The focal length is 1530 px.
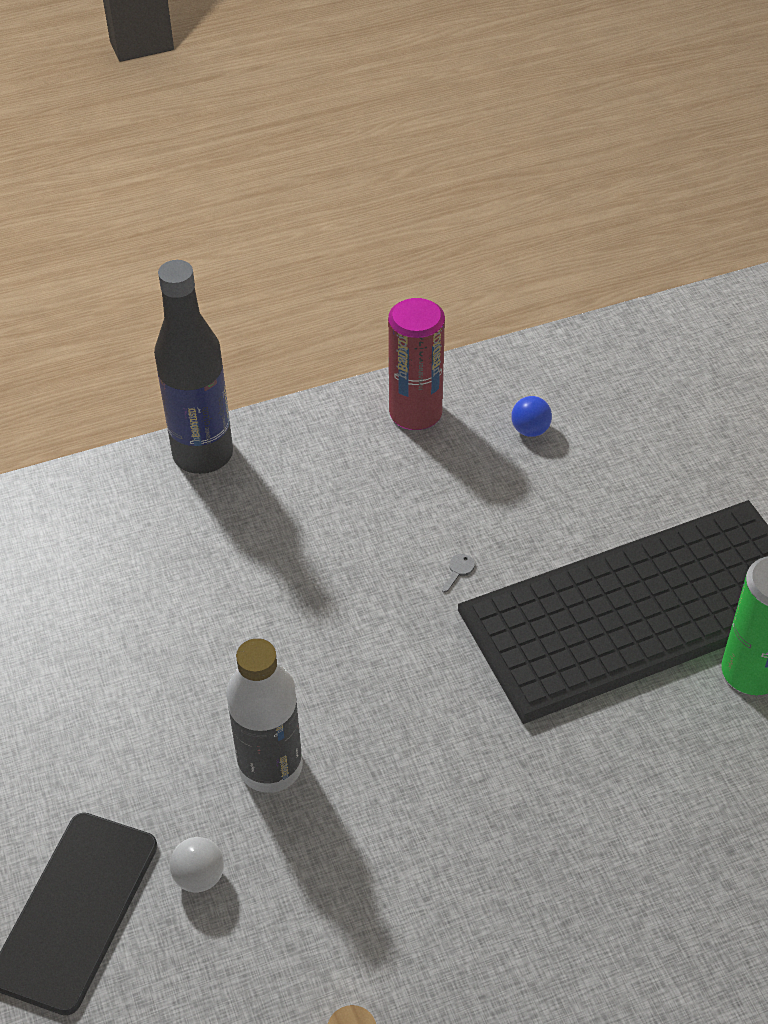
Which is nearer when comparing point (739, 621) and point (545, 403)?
point (739, 621)

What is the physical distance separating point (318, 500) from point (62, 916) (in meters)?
0.464

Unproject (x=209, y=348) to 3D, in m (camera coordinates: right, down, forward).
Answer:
(-0.157, -0.147, 1.374)

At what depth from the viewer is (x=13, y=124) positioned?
11.110 ft

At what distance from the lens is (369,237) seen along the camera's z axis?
3129 mm

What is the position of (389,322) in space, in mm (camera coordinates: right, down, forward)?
(5, -176, 1423)

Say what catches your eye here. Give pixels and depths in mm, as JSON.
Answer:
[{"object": "keyboard", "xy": [617, 612], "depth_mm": 1349}, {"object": "bottle", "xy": [264, 718], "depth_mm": 1169}]

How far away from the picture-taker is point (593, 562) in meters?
1.383

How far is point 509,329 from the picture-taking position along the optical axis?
2.951 m

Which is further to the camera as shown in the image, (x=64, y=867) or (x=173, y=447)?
(x=173, y=447)

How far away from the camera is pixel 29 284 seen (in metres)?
3.047

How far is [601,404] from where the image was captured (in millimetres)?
1533

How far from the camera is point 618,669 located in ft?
4.301

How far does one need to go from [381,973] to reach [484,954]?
0.262 feet

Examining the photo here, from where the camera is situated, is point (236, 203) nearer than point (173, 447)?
No

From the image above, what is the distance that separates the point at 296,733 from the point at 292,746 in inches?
0.45

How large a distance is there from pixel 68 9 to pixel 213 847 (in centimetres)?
296.1

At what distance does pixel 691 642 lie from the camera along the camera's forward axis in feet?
4.361
